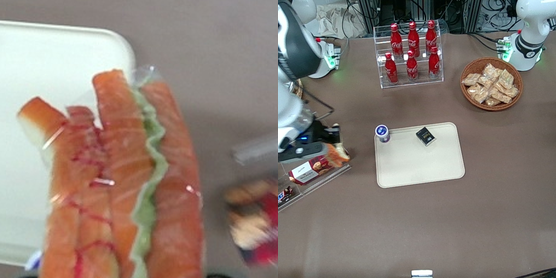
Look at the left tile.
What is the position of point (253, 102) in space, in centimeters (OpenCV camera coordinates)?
(11.7, -3.8, 47.2)

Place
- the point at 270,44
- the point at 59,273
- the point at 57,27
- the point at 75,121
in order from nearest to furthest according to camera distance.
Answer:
the point at 59,273
the point at 75,121
the point at 270,44
the point at 57,27

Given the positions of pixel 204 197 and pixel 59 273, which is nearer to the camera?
pixel 59 273

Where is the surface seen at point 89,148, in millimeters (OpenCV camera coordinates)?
(-16, 3, 154)

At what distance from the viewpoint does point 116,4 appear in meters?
0.476

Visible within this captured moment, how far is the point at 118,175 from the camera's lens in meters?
0.144

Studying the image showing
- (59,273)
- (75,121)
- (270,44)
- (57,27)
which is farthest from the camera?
(57,27)

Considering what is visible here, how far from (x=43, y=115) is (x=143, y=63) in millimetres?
331

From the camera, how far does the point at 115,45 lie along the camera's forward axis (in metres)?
0.482

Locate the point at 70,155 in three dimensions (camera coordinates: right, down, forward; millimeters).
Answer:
(-22, 5, 151)

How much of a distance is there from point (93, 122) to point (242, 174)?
348 millimetres

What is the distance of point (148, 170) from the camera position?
0.475ft

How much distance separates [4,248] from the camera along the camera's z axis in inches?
21.58

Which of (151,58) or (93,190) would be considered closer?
(93,190)

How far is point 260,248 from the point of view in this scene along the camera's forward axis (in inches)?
15.25

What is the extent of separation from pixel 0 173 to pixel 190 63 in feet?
0.797

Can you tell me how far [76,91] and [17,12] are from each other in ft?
0.349

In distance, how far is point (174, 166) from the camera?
0.147 m

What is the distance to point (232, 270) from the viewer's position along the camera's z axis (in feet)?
1.667

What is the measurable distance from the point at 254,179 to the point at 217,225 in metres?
0.065

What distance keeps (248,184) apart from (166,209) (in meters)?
0.348

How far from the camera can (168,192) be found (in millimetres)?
138

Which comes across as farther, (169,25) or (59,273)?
(169,25)
